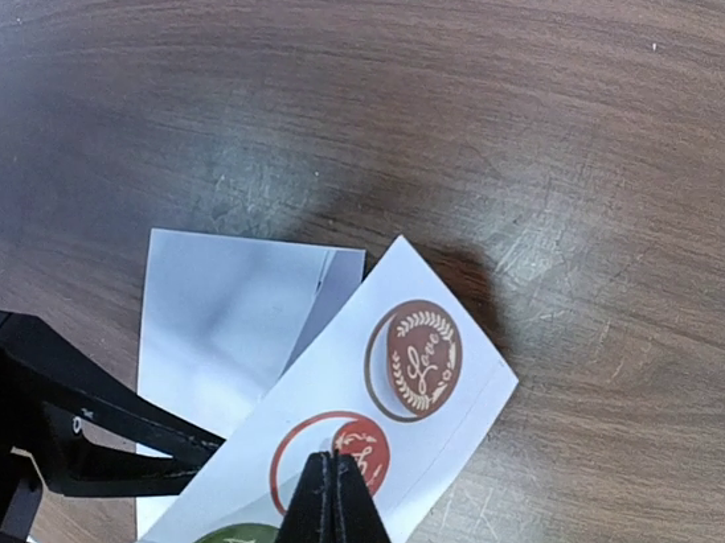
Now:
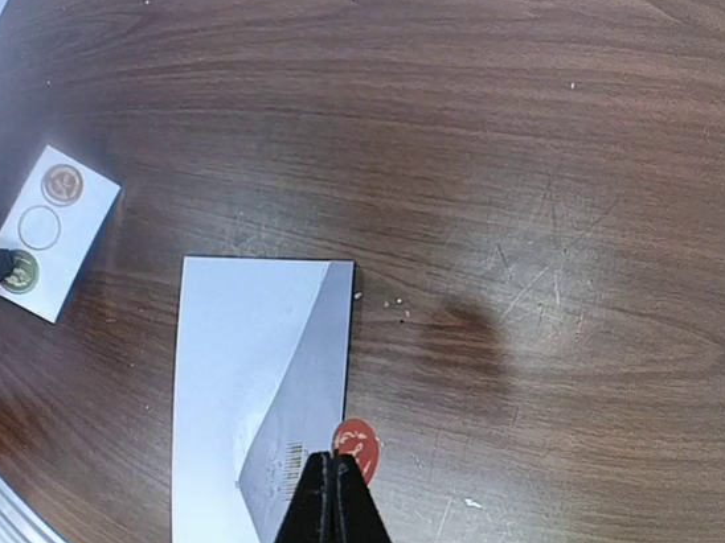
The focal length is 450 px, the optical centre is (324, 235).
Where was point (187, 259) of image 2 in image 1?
[154, 232]
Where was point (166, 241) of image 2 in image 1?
[131, 207]
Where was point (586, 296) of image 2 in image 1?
[658, 317]
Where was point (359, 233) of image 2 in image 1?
[374, 212]
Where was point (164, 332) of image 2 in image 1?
[127, 319]
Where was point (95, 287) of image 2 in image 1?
[52, 257]
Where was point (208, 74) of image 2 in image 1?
[192, 4]
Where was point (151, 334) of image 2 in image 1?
[112, 321]
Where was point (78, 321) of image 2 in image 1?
[34, 296]
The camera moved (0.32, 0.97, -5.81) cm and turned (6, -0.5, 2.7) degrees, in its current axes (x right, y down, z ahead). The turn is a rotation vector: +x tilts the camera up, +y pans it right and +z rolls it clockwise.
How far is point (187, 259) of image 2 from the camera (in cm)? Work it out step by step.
Same point in image 1: (154, 232)
Lens distortion: too large to triangulate
Depth by eye ~ 27.3 cm
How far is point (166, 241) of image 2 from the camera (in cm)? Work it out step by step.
Same point in image 1: (131, 207)
Lens distortion: too large to triangulate
Depth by eye ~ 28.5 cm
